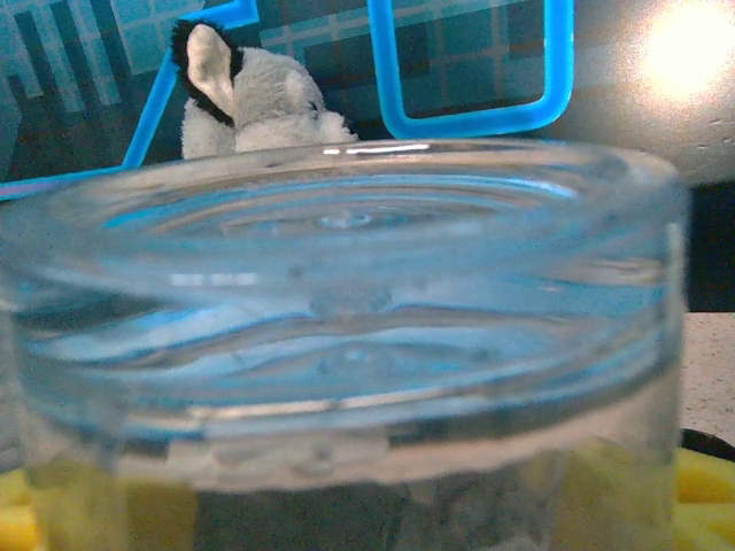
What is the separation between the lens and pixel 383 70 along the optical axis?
12.83 inches

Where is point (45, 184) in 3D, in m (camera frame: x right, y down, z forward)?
(-0.333, -0.099, 0.458)

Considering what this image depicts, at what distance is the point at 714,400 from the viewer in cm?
23.8

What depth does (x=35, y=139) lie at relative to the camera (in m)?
0.441

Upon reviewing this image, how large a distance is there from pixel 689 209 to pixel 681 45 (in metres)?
0.103

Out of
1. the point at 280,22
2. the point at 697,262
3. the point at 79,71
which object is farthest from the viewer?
the point at 79,71

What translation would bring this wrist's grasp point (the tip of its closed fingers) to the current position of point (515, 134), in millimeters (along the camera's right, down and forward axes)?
(102, -137, 224)

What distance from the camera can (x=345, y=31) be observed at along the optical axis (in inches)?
12.74

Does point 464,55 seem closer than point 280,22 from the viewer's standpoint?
Yes

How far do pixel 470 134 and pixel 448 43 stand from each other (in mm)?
63

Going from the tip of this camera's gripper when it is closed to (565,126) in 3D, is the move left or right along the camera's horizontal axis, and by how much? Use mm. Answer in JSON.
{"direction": "right", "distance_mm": 133}

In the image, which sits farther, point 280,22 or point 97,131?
point 97,131

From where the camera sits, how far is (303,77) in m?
0.282

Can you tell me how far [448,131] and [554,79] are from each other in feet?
0.251

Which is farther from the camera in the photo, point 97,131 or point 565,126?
point 97,131

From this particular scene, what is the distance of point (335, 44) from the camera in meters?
0.329

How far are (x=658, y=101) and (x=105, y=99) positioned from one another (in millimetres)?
442

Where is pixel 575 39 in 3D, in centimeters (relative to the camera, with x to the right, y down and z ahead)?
(13.3, -15.5, 28.6)

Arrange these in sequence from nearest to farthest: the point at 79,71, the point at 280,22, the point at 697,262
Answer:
the point at 697,262, the point at 280,22, the point at 79,71

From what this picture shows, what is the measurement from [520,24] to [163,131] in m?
0.302

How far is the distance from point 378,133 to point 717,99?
0.219 m

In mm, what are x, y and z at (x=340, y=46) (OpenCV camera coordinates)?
(-21, -172, 328)

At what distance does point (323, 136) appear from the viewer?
28.7 centimetres

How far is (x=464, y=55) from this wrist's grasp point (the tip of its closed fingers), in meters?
0.293

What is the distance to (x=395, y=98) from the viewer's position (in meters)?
0.330

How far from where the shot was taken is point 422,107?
32.8 centimetres
